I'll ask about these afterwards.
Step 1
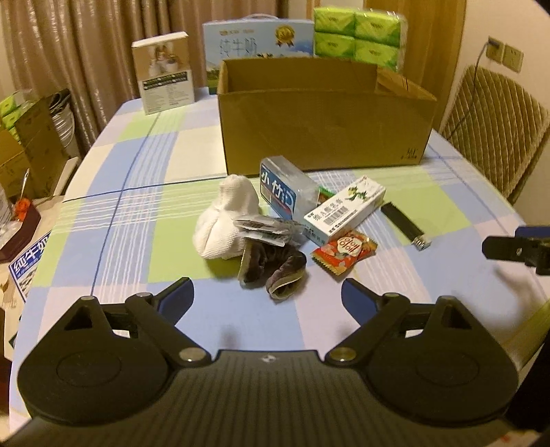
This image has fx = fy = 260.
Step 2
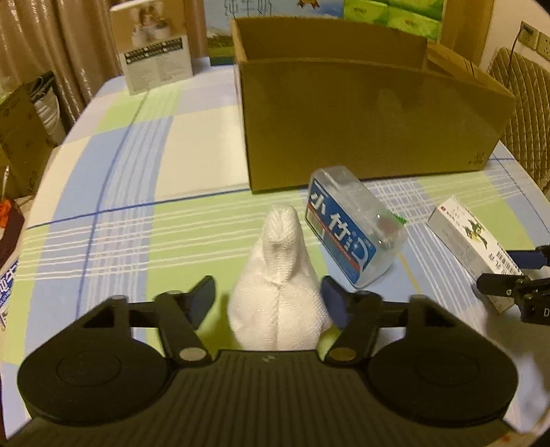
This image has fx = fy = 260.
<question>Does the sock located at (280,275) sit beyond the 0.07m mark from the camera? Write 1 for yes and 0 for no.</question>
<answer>1</answer>
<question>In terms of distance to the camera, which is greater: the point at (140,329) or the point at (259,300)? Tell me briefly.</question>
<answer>The point at (140,329).</answer>
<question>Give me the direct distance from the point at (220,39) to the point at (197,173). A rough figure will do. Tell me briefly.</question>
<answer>0.34m or so.</answer>
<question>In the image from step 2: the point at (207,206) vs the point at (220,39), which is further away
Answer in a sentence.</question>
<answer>The farther one is the point at (220,39).</answer>
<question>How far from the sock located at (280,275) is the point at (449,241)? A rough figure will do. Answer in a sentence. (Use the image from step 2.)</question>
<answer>I'd say 0.18m.</answer>
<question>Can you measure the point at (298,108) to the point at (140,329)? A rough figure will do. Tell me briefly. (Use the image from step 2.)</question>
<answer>About 0.20m apart.</answer>
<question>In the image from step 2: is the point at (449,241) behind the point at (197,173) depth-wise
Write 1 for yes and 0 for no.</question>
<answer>0</answer>
